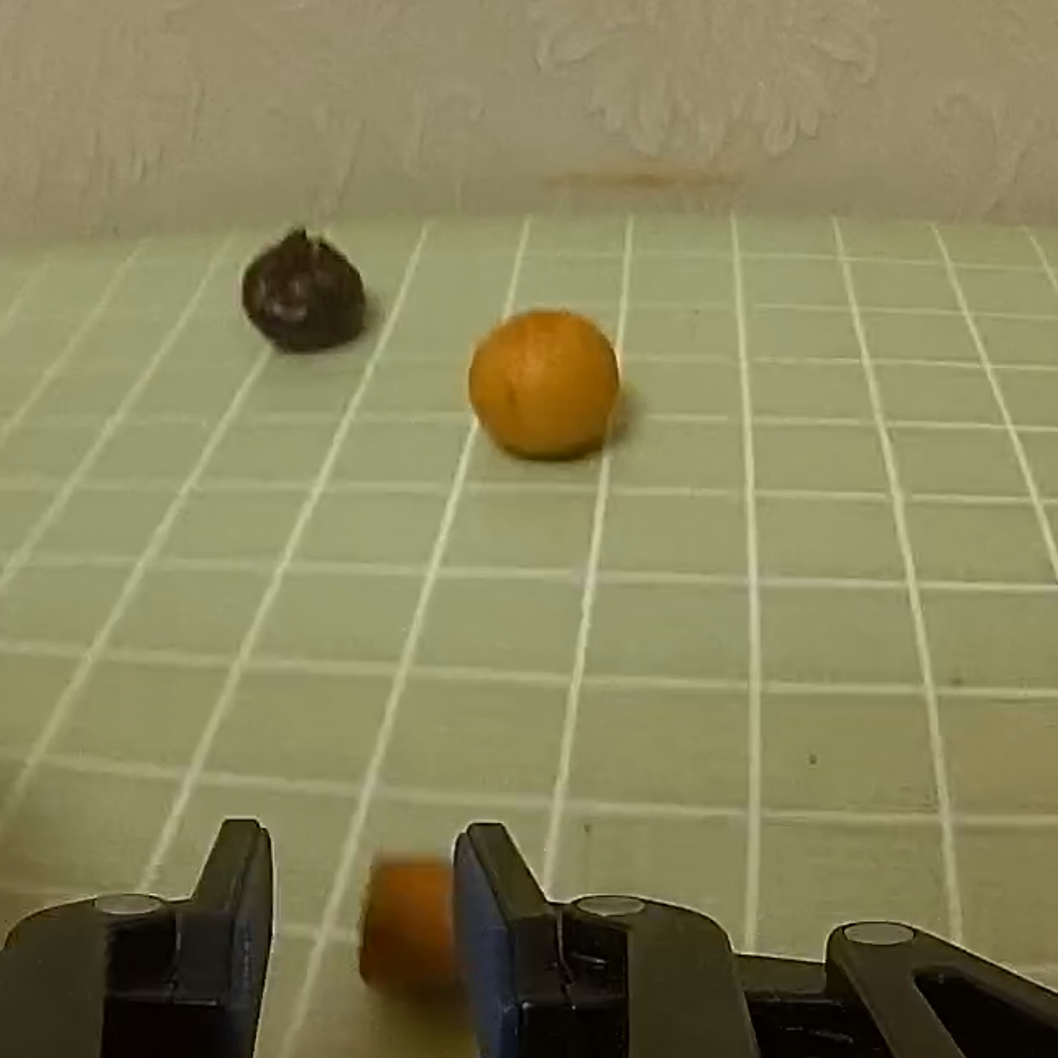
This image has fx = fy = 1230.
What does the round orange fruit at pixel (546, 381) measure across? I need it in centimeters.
Best guess: 3.9 cm.
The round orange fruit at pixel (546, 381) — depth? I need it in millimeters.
305 mm.
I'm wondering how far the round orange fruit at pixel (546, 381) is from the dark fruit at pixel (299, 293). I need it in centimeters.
10.9 cm or so.
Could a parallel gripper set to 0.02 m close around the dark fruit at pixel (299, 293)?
no
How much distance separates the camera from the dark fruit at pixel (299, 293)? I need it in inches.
About 15.1 in.
